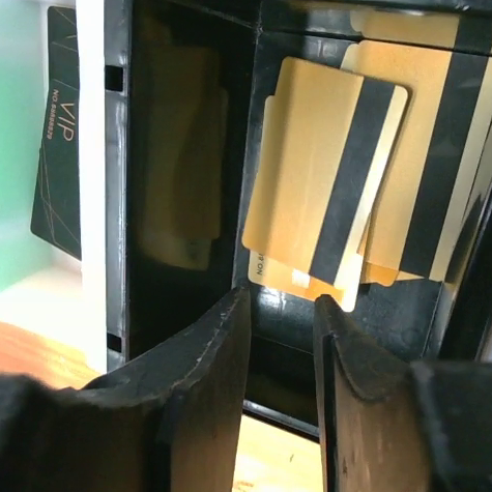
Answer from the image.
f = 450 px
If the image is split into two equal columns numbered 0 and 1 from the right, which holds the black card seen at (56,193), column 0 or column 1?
Column 1.
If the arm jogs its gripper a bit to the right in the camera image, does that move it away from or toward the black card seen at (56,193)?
Away from.
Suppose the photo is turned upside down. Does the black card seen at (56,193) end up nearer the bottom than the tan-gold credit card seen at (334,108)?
No.
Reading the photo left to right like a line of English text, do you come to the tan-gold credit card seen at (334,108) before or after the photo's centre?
After.
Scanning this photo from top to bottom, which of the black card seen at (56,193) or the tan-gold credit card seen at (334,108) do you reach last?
The black card.
